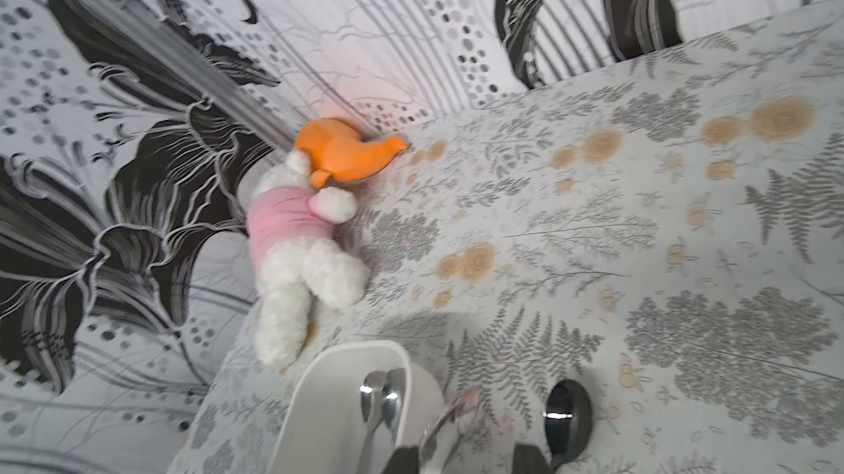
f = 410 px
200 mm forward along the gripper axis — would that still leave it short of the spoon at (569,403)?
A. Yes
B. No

B. No

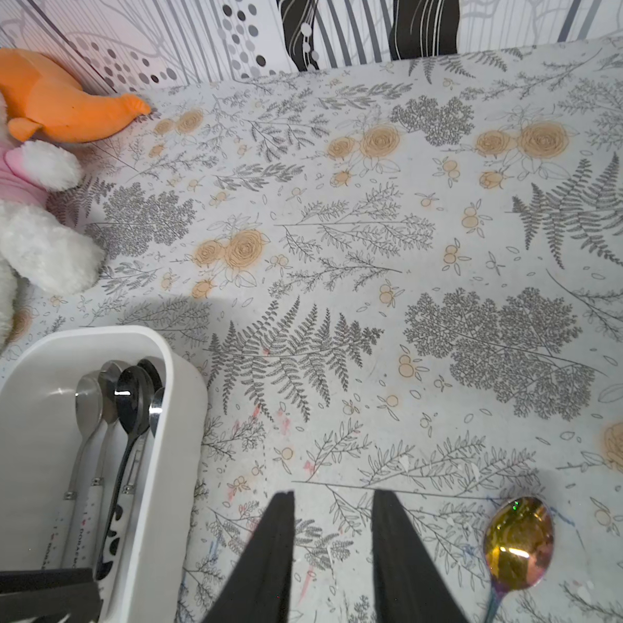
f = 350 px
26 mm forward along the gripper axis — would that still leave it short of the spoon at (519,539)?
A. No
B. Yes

B. Yes

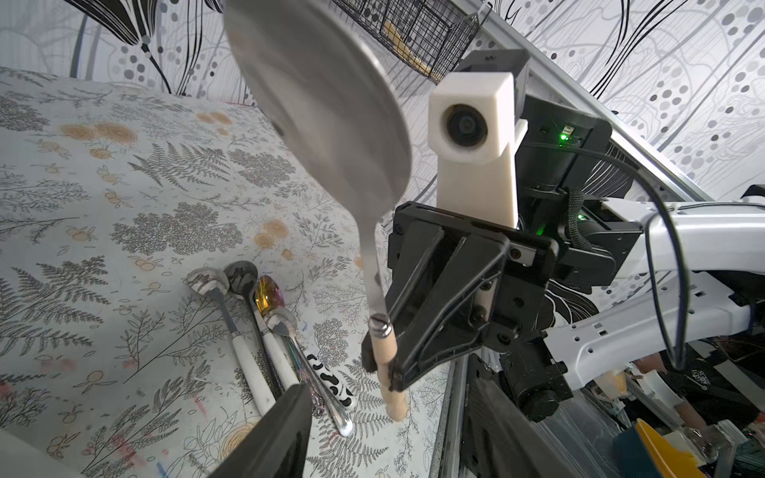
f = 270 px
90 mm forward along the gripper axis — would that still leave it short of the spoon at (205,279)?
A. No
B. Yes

B. Yes

